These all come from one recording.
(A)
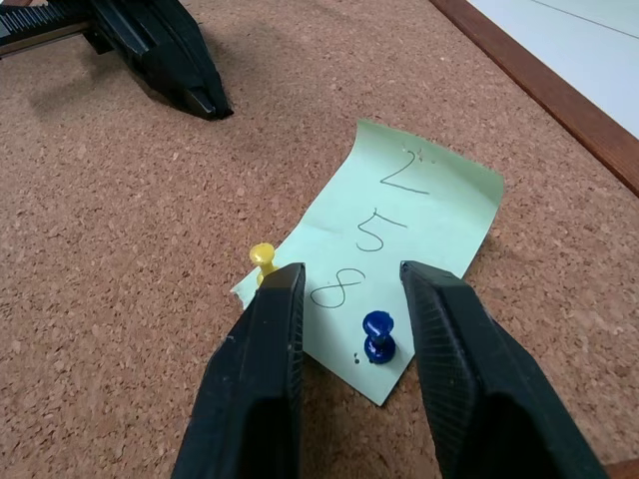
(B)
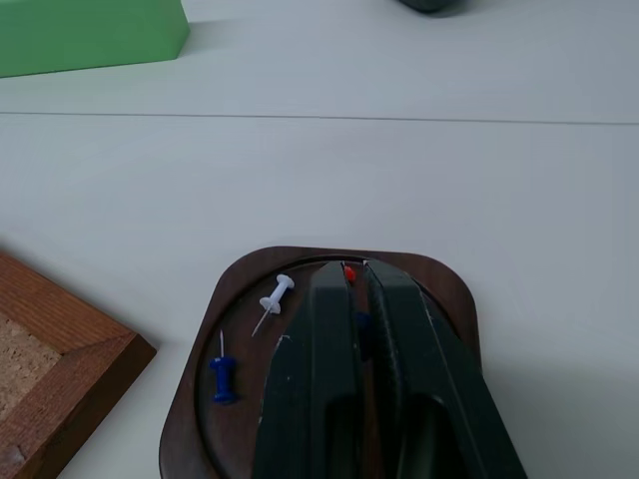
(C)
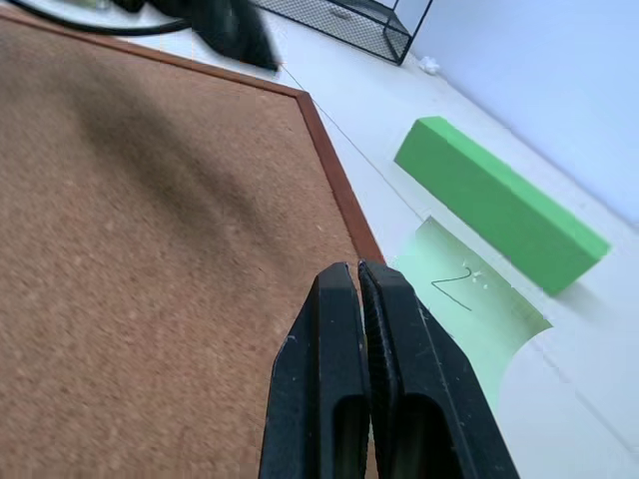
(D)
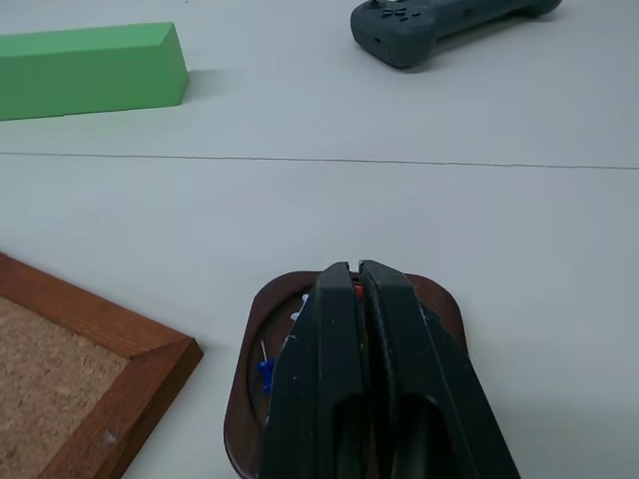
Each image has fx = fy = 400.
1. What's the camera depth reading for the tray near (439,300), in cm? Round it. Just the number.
17
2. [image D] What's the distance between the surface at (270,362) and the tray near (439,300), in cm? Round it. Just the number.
7
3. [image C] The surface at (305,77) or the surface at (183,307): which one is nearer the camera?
surface at (183,307)
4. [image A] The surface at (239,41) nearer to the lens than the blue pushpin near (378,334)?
No.
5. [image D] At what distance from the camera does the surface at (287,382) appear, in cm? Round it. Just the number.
6
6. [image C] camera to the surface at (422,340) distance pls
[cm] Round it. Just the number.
7
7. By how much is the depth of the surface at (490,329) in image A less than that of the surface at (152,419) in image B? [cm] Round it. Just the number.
6
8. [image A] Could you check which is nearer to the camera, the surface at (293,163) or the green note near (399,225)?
green note near (399,225)
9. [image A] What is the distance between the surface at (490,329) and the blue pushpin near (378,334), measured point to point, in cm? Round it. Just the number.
3
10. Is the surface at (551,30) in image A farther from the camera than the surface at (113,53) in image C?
No.
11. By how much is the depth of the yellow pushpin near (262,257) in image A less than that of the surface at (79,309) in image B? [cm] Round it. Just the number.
4
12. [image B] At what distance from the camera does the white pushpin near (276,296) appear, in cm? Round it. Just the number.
14
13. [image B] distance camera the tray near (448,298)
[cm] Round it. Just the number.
13
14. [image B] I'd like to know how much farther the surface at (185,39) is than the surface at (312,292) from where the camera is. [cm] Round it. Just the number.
23
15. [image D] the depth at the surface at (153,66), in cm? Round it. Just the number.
30
